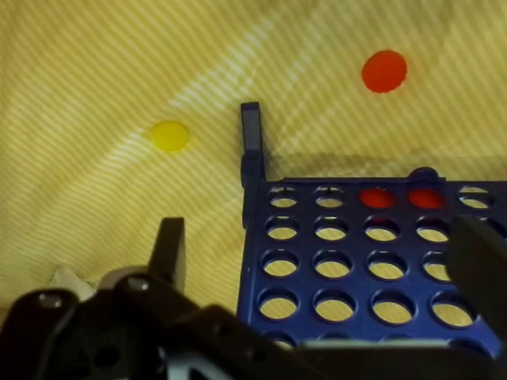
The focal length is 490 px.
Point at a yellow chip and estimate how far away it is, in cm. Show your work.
Location: (170, 137)
Edge pixels: (153, 125), (186, 146)
Span in the image = √((186 − 153)² + (146 − 125)²) = 39 px
Real span ≈ 3.3 cm
Distance from the camera = focal length × real span ÷ span in the image = 490 × 3.3 ÷ 39 = 41.5 cm
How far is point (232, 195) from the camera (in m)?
0.44
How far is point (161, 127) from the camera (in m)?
0.41
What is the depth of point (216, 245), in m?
0.49
